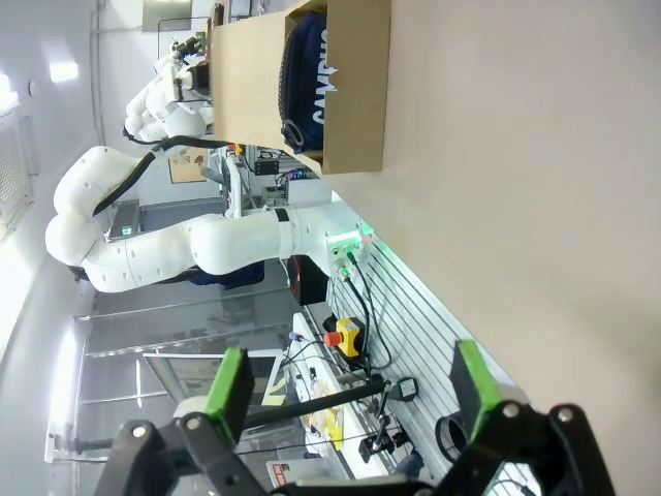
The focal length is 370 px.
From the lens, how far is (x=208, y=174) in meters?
3.057

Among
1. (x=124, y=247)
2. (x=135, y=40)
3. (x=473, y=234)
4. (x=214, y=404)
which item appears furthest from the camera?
(x=135, y=40)

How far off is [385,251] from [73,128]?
435.3 centimetres

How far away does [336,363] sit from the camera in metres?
0.973

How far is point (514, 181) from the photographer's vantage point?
11.37 inches

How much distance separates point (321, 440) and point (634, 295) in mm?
1008

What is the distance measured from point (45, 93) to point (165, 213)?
2385 millimetres

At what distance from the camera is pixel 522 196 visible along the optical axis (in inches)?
11.20

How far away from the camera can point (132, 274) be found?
72.6 cm

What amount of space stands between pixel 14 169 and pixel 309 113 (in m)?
3.118

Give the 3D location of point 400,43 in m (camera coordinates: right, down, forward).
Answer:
(0.084, -0.256, 0.399)

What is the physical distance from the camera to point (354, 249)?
86.7 centimetres

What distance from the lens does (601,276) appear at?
220 millimetres

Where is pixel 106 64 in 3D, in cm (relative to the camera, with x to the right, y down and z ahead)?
(-308.0, -260.4, 399.9)

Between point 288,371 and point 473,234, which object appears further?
point 288,371

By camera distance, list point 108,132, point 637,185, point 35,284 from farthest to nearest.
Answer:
1. point 108,132
2. point 35,284
3. point 637,185

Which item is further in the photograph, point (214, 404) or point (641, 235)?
point (641, 235)

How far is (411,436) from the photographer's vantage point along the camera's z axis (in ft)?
2.495

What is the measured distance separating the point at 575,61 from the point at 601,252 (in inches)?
5.55

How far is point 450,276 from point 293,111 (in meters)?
0.334

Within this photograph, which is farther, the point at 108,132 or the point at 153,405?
the point at 108,132

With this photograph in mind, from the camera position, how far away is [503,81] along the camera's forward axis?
0.275 metres

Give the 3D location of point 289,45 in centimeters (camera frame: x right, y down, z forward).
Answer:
(-6.3, -31.5, 50.2)
